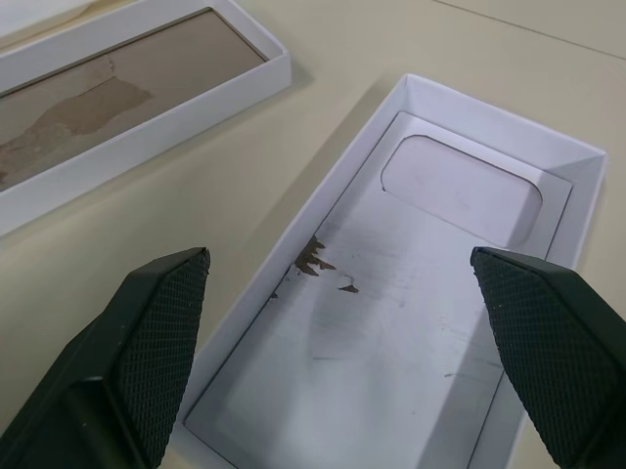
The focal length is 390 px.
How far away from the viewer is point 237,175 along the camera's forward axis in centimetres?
20.1

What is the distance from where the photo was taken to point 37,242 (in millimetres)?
180

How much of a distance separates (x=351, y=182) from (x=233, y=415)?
0.123 m

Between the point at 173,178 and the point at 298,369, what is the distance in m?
0.116

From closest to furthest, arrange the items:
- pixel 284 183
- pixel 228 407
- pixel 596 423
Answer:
pixel 596 423
pixel 228 407
pixel 284 183

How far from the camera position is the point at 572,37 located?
0.258 meters

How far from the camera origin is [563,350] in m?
0.067

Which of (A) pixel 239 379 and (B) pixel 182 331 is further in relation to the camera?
(A) pixel 239 379

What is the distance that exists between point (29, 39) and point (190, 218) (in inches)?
7.01

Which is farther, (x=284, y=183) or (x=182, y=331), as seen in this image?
(x=284, y=183)

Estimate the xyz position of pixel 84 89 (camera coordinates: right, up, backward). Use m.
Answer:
(-0.135, 0.088, -0.231)

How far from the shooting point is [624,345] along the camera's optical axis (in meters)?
0.059

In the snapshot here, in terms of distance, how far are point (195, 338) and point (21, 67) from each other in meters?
0.234

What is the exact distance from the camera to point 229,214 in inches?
7.43

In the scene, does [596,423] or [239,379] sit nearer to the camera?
[596,423]

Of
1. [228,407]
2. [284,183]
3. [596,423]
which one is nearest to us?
[596,423]

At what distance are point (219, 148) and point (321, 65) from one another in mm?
88

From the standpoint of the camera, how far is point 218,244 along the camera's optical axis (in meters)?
0.179

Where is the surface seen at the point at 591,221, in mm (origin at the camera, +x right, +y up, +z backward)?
(136, 6, -182)

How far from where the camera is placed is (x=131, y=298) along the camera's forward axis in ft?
0.224

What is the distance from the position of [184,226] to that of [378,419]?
120mm

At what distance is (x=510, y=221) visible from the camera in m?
0.191

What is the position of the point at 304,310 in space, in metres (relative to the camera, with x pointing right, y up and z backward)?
(-0.001, -0.032, -0.165)
